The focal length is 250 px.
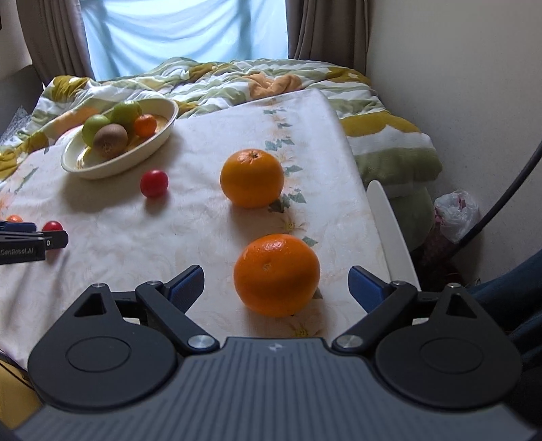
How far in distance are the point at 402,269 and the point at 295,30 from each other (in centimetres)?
141.0

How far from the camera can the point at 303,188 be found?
0.25 metres

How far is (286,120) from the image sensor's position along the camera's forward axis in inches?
13.67

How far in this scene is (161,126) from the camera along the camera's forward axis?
34.0 centimetres

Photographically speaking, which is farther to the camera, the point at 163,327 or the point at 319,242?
the point at 319,242

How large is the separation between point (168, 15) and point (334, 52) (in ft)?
3.32

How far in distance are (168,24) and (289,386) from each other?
168.4 centimetres

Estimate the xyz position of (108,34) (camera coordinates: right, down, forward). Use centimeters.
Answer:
(-105.5, -111.4, 105.6)

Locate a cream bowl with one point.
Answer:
[169, 115]

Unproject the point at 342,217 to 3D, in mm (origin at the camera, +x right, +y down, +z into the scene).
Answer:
(60, 8, 217)

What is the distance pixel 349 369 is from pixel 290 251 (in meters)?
0.11

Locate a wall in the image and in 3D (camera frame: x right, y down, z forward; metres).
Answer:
[457, 85], at (0.535, -0.359, 0.524)

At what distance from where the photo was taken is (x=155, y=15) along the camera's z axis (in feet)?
3.45

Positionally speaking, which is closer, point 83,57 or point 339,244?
point 339,244

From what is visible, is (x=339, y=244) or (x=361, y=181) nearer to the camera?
(x=339, y=244)

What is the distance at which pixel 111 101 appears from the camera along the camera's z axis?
0.79m

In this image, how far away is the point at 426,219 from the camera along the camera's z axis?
0.55 m

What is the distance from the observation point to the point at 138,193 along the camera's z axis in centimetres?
25.5

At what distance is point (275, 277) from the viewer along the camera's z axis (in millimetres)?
146
